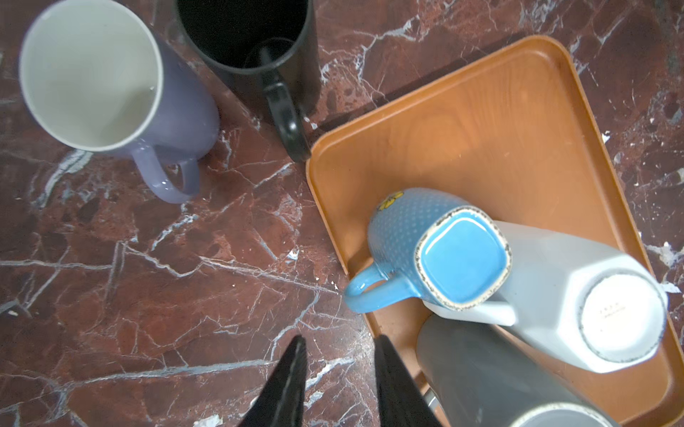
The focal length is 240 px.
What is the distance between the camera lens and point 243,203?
23.7cm

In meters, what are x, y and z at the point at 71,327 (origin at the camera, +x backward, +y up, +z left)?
(-0.238, -0.107, 0.267)

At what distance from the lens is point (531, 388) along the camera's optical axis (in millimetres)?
135

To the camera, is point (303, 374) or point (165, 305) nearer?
point (303, 374)

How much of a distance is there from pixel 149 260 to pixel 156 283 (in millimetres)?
23

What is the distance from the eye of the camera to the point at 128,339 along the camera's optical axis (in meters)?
0.239

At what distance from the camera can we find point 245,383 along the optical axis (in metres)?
0.242

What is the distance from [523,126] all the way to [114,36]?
34.4 cm

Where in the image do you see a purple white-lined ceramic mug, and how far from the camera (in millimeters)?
[185, 111], 171 millimeters

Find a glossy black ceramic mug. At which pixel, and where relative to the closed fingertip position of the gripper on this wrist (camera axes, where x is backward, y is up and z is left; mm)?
(241,33), offset (-105, 190, 82)

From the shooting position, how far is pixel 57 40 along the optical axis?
0.153 m

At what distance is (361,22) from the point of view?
0.767 feet

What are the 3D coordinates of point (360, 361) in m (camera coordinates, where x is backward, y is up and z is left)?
(-0.243, -0.141, -0.020)

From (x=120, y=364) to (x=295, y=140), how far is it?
27.8 centimetres

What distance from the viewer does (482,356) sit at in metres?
0.172

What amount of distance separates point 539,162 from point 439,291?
197mm

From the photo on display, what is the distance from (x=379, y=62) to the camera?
0.235 m

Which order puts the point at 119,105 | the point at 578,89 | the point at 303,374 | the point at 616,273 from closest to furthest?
the point at 303,374, the point at 616,273, the point at 119,105, the point at 578,89

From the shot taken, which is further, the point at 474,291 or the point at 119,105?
the point at 119,105
